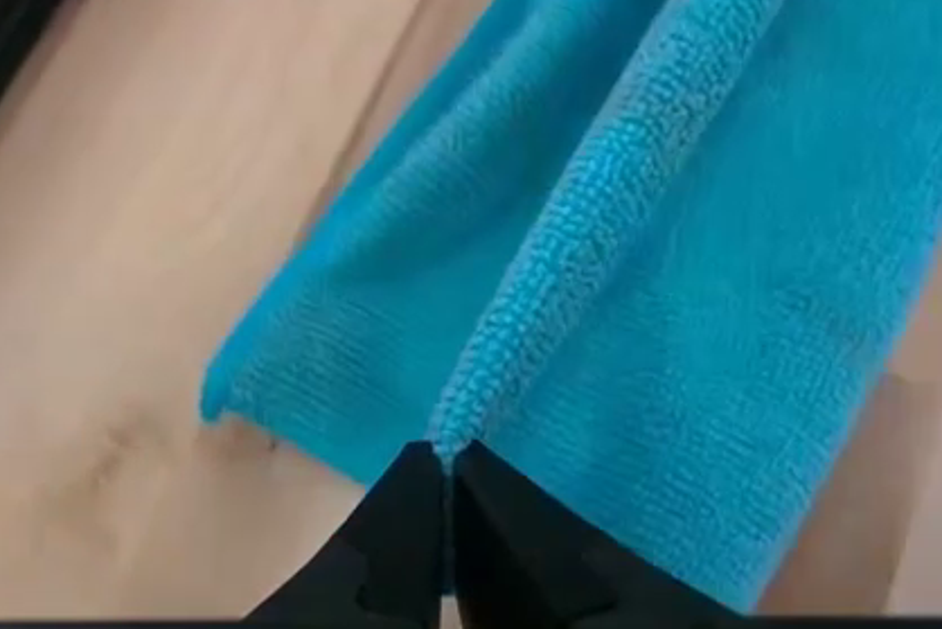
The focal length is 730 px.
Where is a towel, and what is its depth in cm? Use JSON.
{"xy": [688, 91], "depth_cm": 13.0}
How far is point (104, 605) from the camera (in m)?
0.15
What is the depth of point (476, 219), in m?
0.15
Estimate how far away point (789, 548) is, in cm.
12.9
